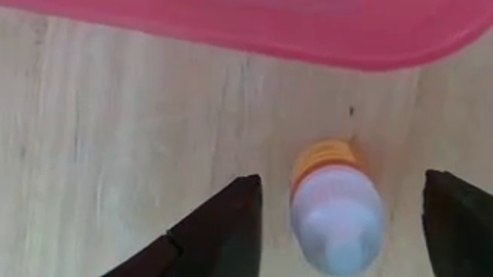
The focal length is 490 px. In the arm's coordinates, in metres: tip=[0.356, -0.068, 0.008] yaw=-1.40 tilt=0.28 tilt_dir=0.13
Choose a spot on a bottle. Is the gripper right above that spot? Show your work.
Bottle: at (338, 215)
Spot straight below the gripper: (338, 184)
Offset right in the image ~ -0.002 m
Offset up in the image ~ -0.001 m
Image right, in the arm's axes = (cos(yaw), sin(yaw)) = (cos(-1.40), sin(-1.40)) = (0.170, -0.985)
Image up, in the arm's axes = (-sin(yaw), cos(yaw)) = (0.985, 0.170)
Move = offset right * image right + offset up * image up = -0.002 * (0.170, -0.985) + (-0.001) * (0.985, 0.170) = (-0.001, 0.002) m
New position = tip + move = (0.356, -0.068) + (-0.001, 0.002) = (0.355, -0.066) m
Distance to move = sqrt((-0.001)**2 + 0.002**2) = 0.002 m
Lined up (within 0.02 m)? 0.002 < 0.02, so yes
